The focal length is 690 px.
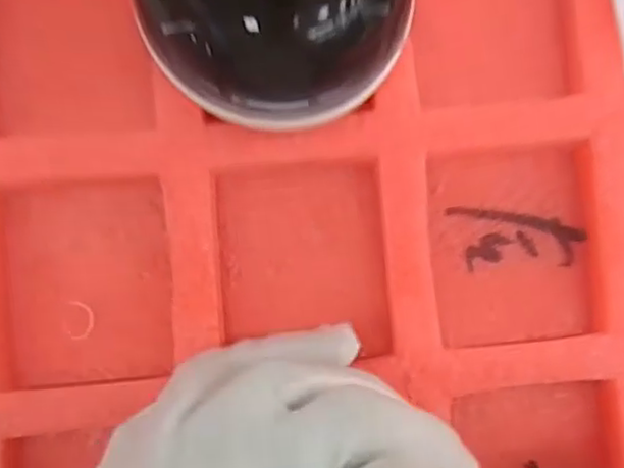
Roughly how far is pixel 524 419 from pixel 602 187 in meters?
0.082

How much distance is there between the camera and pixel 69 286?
0.779 feet

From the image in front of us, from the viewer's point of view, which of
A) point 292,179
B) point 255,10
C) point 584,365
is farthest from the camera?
point 292,179

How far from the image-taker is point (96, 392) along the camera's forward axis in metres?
0.237

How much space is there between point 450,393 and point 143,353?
109mm

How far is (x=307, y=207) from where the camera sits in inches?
9.30

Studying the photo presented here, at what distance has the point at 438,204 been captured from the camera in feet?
0.773

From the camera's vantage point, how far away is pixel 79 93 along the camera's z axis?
0.252 meters

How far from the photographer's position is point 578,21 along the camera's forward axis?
23.0cm

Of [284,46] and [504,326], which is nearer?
[284,46]

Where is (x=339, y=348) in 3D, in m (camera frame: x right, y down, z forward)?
(0.009, 0.035, 0.208)

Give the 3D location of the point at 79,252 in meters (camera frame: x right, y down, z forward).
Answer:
(-0.077, 0.007, 0.240)

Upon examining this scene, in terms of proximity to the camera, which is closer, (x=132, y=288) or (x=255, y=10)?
(x=255, y=10)

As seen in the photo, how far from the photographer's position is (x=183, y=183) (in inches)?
8.88

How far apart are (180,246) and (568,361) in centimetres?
13.0

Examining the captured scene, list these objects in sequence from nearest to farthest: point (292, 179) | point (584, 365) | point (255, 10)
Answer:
1. point (255, 10)
2. point (584, 365)
3. point (292, 179)

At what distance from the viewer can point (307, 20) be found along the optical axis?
193mm

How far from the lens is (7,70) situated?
0.791ft

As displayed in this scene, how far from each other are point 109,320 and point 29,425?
0.042 m

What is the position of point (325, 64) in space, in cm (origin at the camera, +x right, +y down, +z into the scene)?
(0.5, -4.6, 20.0)

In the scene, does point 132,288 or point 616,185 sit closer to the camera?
point 616,185

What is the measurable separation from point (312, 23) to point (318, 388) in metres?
0.098
